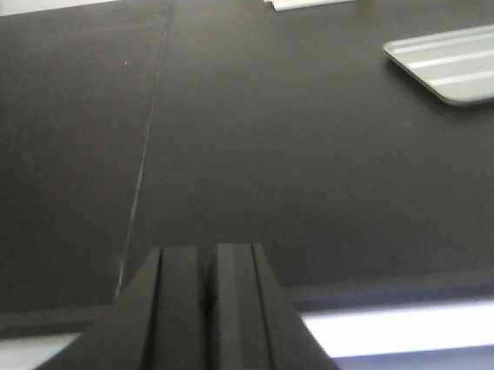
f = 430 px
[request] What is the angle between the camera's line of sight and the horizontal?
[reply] 39°
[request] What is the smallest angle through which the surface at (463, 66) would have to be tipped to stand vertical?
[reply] 89°
